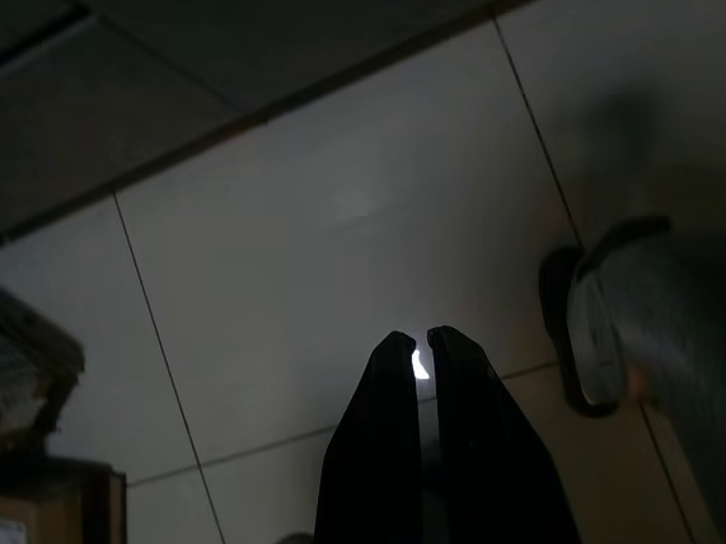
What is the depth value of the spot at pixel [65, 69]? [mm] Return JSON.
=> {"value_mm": 421}
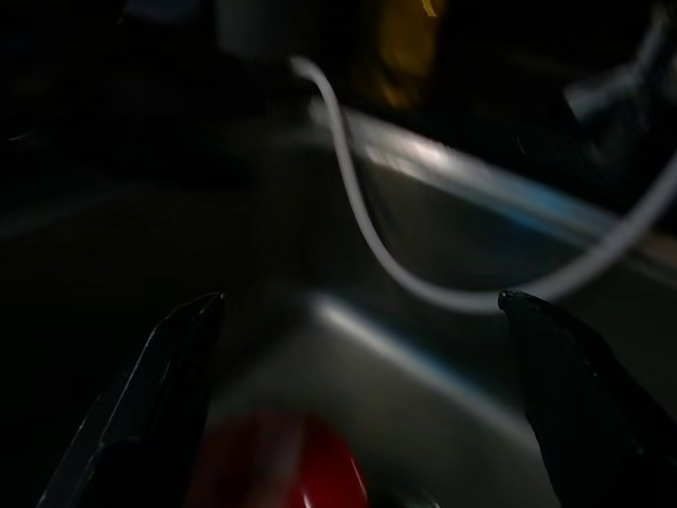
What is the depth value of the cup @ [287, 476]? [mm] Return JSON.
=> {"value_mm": 379}
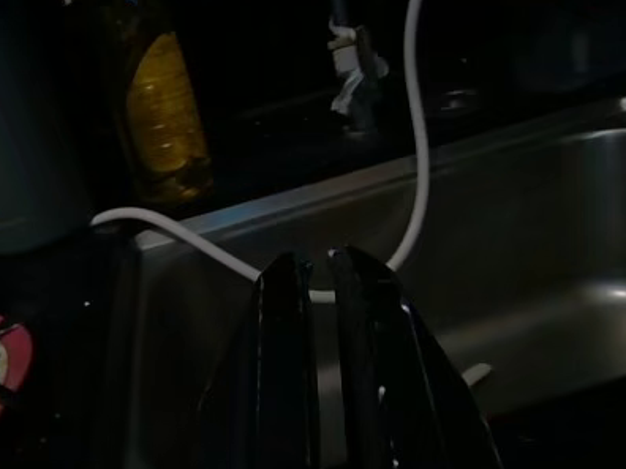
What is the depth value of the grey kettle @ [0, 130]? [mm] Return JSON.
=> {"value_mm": 538}
